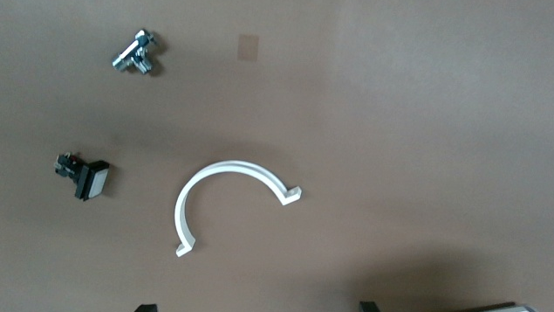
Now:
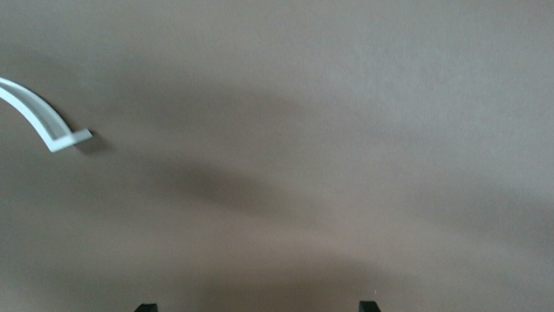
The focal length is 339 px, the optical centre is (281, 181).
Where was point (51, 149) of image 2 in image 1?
[283, 204]
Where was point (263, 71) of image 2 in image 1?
[411, 139]
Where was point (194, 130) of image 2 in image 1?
[366, 179]
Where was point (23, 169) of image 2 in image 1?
[253, 215]
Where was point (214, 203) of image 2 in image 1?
[377, 222]
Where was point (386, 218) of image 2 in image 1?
[490, 219]
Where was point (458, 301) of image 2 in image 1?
[540, 267]
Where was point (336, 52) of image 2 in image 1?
[458, 123]
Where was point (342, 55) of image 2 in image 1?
[462, 124]
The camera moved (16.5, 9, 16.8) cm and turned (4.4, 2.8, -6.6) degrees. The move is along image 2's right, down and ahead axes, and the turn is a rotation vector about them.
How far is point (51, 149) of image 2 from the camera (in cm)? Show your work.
Match in image 1: (283, 204)
Lens distortion: small
With the camera's turn undone = (283, 204) rotated by (-4.4, -2.8, 6.6) degrees = (262, 229)
Shift in x = 262 - 51 = 211 px
Pixels from centre = 262 - 281 = -19 px
Depth = (focal length * move right - pixels from centre * move ahead) / shift = (339 * 16.5 - (-19) * 16.8) / 211 = (5593.5 - (-319.2)) / 211 = 5912.7 / 211 = 28.0 cm
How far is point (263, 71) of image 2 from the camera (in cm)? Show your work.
Match in image 1: (411, 139)
Lens distortion: small
With the camera's turn undone = (411, 139) rotated by (-4.4, -2.8, 6.6) degrees = (394, 180)
Shift in x = 394 - 263 = 131 px
Pixels from centre = 394 - 281 = 113 px
Depth = (focal length * move right - pixels from centre * move ahead) / shift = (339 * 16.5 - 113 * 16.8) / 131 = (5593.5 - 1898.4) / 131 = 3695.1 / 131 = 28.2 cm
